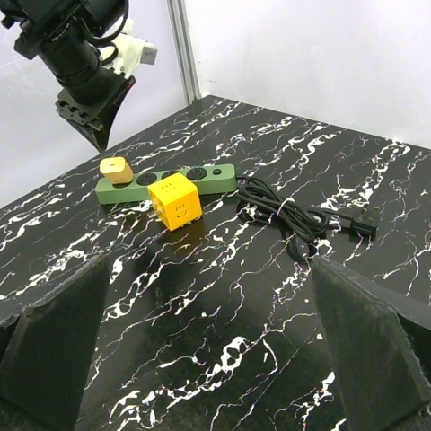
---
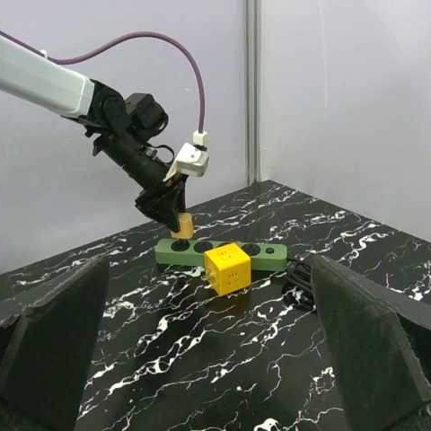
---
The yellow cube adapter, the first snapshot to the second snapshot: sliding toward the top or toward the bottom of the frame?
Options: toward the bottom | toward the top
toward the bottom
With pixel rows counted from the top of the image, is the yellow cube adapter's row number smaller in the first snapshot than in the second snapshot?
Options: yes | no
yes
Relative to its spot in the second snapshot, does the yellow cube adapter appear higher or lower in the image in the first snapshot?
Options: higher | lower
higher
